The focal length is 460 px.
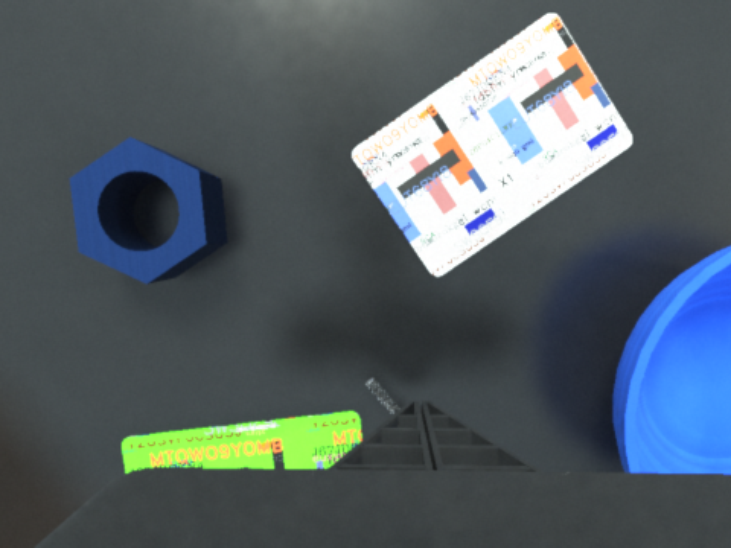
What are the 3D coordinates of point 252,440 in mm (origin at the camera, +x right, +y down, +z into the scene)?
(-41, 61, 169)

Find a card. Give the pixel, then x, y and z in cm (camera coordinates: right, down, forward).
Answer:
(494, 145), at (4.5, -4.5, 15.8)

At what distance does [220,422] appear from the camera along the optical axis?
17.0cm

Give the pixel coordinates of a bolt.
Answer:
(383, 396)

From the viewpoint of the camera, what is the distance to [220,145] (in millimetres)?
161

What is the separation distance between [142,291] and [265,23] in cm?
10.2

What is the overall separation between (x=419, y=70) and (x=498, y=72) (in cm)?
2.7

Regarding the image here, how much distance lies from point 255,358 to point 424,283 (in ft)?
0.218

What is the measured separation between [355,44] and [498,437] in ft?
0.491

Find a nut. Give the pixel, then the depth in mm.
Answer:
(114, 212), 153 mm

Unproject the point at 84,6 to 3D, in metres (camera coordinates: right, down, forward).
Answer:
(-0.093, -0.089, 0.159)

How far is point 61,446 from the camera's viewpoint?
0.172 meters

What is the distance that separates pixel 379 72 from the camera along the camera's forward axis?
0.518 feet

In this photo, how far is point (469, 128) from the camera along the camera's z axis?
158 millimetres

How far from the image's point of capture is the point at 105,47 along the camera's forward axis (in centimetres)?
16.0

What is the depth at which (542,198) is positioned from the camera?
0.159 meters

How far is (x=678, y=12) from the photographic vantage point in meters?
0.153
